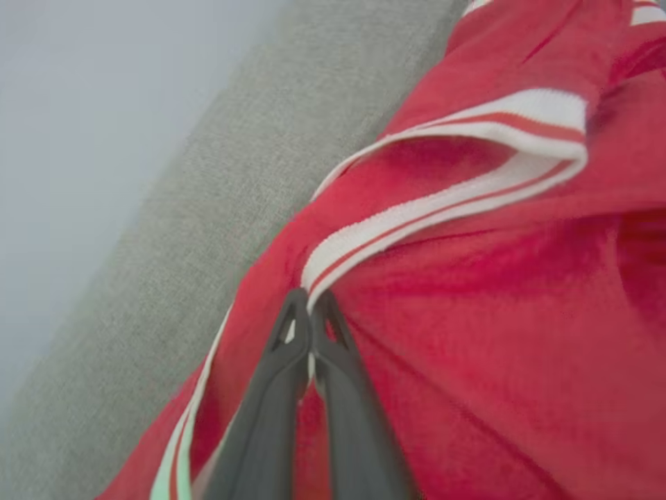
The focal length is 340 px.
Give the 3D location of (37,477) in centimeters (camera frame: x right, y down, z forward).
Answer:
(-15.8, 12.2, 16.9)

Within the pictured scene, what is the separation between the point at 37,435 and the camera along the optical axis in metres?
0.177

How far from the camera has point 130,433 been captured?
16.5 centimetres

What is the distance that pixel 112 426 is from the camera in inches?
6.60

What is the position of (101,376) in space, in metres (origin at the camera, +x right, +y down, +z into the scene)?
(-0.125, 0.069, 0.178)

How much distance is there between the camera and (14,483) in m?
0.173

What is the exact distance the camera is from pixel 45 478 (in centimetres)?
16.7

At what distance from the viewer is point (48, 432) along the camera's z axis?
0.575 ft

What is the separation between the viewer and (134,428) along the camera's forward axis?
0.165 m

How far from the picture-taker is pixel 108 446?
0.541ft

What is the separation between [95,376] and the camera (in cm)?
17.9

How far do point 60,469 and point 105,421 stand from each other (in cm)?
3.5

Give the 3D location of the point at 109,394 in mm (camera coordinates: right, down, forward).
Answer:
(-118, 77, 174)
